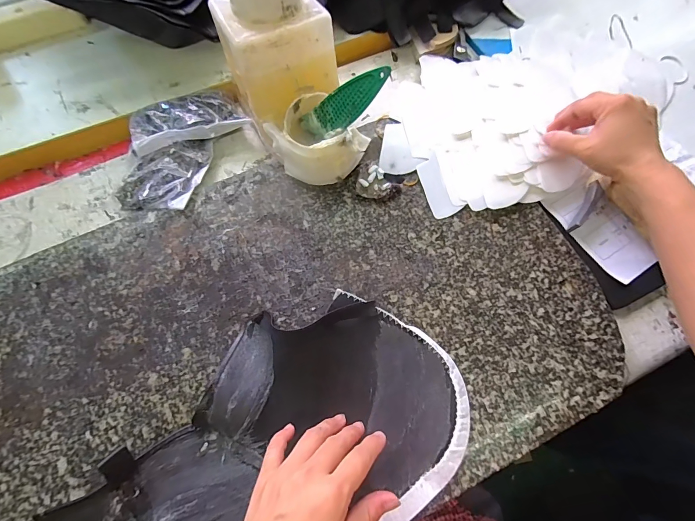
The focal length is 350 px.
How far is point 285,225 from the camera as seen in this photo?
38.4cm

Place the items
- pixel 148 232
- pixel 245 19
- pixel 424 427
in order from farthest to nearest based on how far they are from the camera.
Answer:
pixel 148 232 → pixel 245 19 → pixel 424 427

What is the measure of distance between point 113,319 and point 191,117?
0.24 m

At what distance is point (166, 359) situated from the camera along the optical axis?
334mm

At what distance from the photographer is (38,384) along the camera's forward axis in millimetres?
324

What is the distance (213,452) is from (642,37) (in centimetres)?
77.7

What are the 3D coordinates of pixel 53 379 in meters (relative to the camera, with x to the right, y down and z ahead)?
(-0.274, 0.111, 0.326)

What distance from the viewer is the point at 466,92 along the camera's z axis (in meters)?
0.44

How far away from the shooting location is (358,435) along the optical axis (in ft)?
0.95

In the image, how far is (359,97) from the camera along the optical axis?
0.34 m

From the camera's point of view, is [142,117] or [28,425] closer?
[28,425]

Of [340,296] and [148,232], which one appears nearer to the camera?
[340,296]

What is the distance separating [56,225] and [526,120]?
56.1 centimetres

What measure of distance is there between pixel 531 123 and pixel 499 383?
11.63 inches

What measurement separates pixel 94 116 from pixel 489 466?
1.927ft

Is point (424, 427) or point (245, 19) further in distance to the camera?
point (245, 19)

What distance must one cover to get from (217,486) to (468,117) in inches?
18.35

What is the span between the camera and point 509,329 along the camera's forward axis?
1.140 feet

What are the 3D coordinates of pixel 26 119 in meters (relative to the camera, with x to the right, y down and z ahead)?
(-0.399, -0.176, 0.436)

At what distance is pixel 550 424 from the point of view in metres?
0.32

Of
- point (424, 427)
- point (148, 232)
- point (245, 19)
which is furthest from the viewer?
point (148, 232)

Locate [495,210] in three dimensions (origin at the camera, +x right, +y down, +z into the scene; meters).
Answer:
(0.167, -0.056, 0.394)

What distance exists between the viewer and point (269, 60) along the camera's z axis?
1.133 feet
